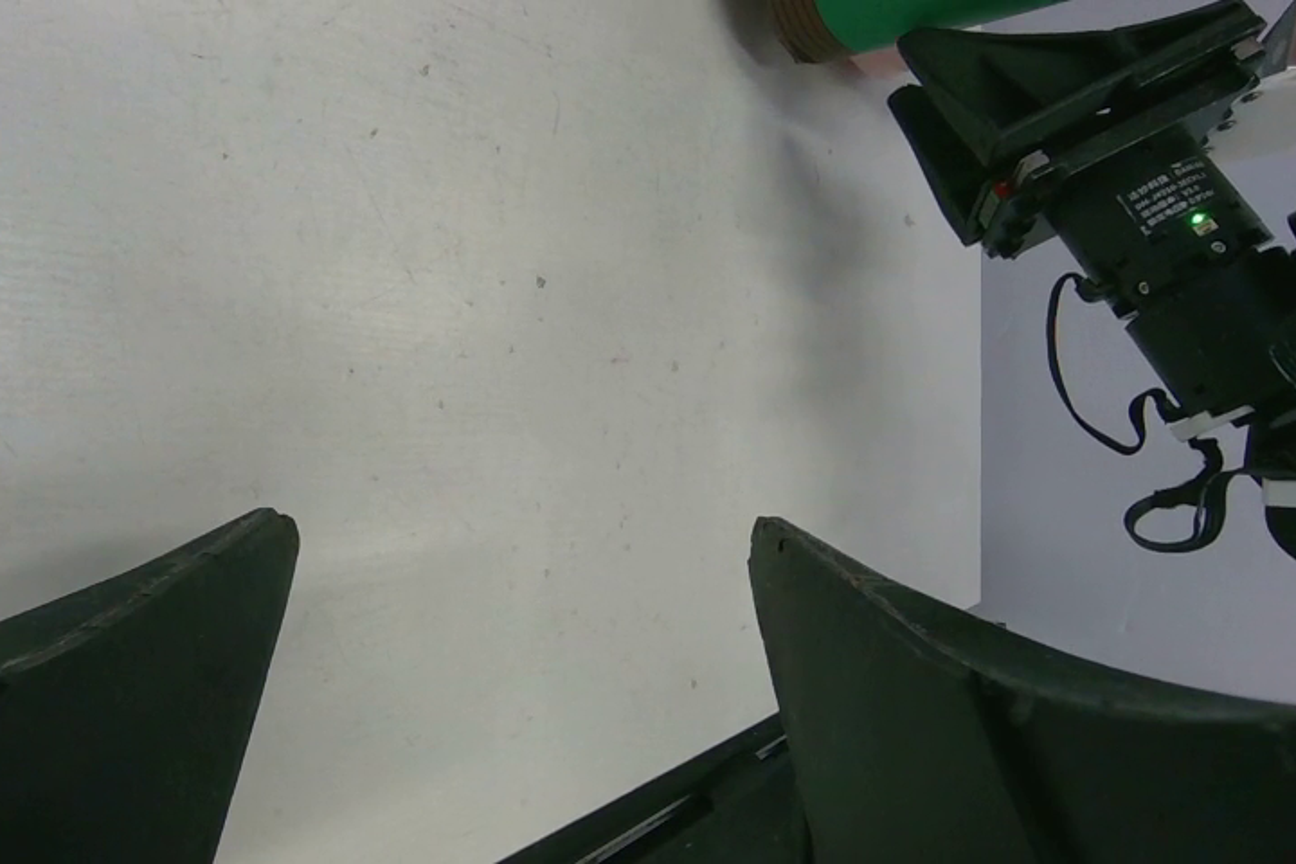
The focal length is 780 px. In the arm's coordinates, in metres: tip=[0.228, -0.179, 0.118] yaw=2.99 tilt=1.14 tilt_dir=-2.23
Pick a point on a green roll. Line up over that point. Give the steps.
Green roll: pixel (816, 36)
Going straight down, the gripper lands at: (254, 505)
Gap right in the image ≈ 0.276 m
Gap up in the image ≈ 0.235 m
Image right, in the arm's axes = (cos(yaw), sin(yaw)) = (cos(2.99), sin(2.99)) = (-0.989, 0.151)
Image up, in the arm's axes = (-sin(yaw), cos(yaw)) = (-0.151, -0.989)
Move = gap right × image right + gap up × image up = 0.276 × (-0.989, 0.151) + 0.235 × (-0.151, -0.989) = (-0.308, -0.191) m
Target = tip + move = (0.228, -0.179) + (-0.308, -0.191) = (-0.080, -0.370) m
Distance to move = √((-0.308)² + (-0.191)²) = 0.362 m
Lined up before the move (within 0.02 m)? 0.362 ≥ 0.02, so no
